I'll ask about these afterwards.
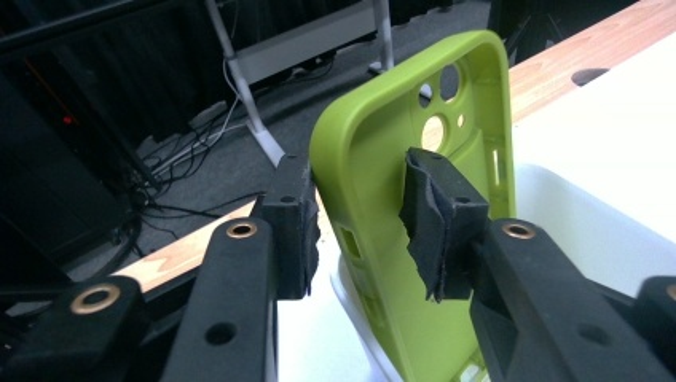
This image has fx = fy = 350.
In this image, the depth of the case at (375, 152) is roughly 0.100 meters.
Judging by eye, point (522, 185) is 0.146 meters from the camera.
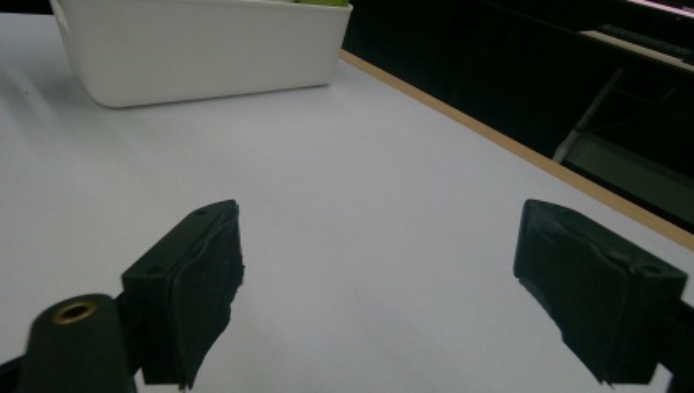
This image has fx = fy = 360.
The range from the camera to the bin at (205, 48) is 0.316 meters.
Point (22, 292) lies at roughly 0.168 meters from the camera.
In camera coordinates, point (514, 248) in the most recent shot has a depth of 0.279 meters.
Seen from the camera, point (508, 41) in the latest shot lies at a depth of 1.610 meters.
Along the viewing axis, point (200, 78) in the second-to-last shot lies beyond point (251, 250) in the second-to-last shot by 1.721 meters.
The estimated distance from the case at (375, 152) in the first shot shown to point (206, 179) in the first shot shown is 1.527 meters.
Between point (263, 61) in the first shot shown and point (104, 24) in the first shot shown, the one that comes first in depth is point (104, 24) in the first shot shown.
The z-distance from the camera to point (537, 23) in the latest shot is 1.011 meters.
